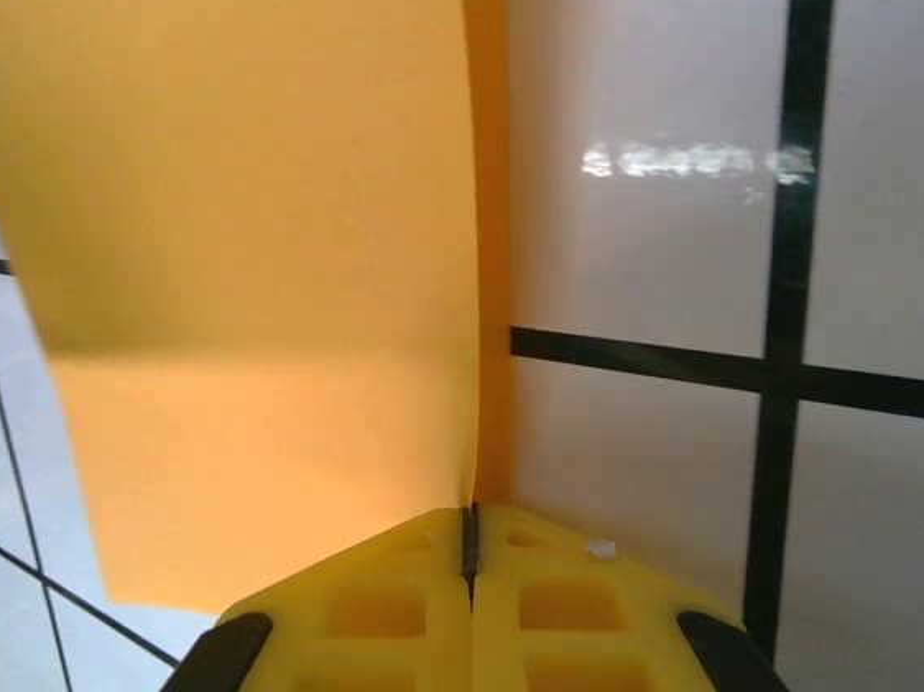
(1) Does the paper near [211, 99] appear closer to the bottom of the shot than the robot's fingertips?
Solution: Nope.
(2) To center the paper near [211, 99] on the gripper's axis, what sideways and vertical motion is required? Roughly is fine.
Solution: 4 centimeters to the left, 6 centimeters up.
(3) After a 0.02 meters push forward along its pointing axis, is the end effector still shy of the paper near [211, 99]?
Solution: Yep.
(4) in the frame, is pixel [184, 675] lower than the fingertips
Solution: Yep.
